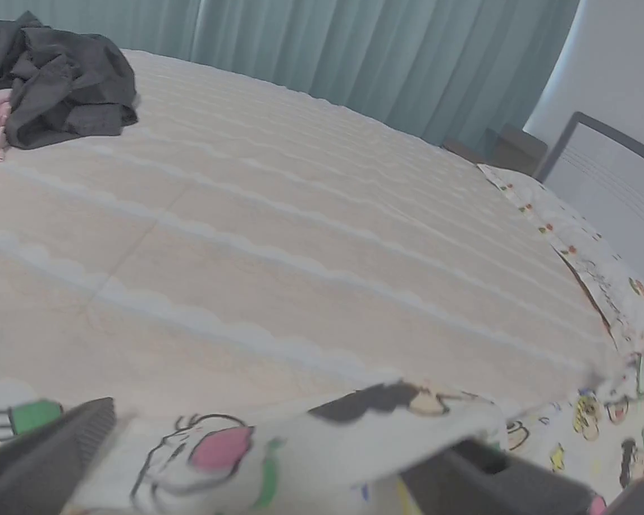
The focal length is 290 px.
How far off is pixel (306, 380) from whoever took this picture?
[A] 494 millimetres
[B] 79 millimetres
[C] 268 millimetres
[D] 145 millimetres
D
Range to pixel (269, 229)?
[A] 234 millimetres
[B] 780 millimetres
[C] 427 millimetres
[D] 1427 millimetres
A
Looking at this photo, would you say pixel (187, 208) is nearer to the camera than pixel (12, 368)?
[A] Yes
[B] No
B
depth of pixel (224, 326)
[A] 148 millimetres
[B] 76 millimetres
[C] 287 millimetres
A
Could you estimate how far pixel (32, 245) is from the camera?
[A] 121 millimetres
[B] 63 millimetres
A
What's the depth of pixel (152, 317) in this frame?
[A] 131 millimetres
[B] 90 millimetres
A
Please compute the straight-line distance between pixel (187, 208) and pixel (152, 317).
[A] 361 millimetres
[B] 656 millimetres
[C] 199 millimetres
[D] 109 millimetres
D
